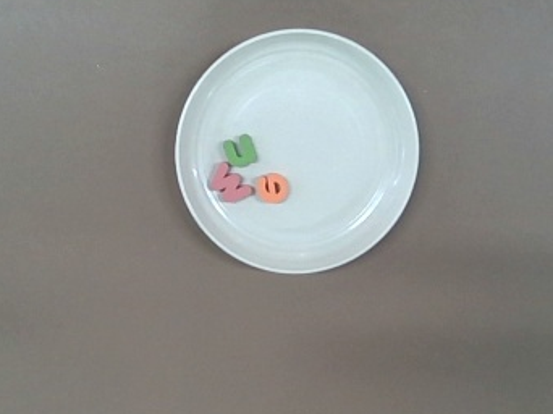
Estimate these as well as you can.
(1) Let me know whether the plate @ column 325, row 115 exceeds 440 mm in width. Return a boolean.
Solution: false
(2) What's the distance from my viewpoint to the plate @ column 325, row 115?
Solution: about 521 mm
